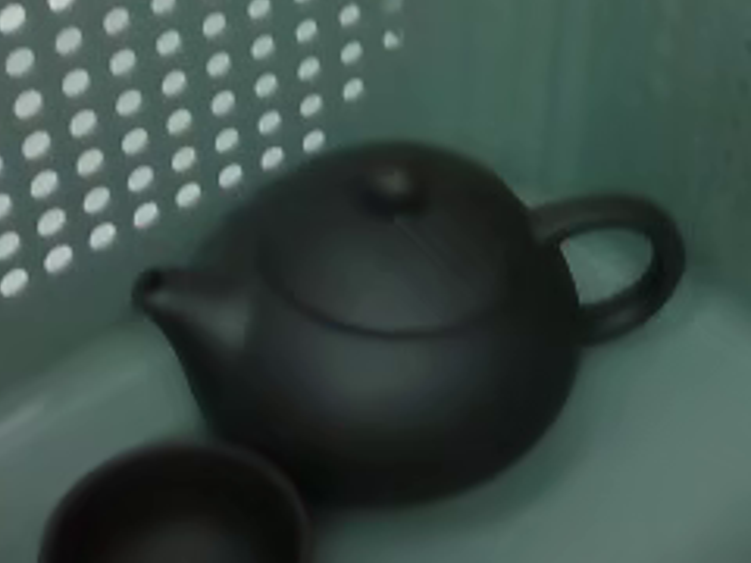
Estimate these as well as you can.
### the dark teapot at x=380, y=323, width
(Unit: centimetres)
8.1 cm

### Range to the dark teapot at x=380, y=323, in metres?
0.355 m

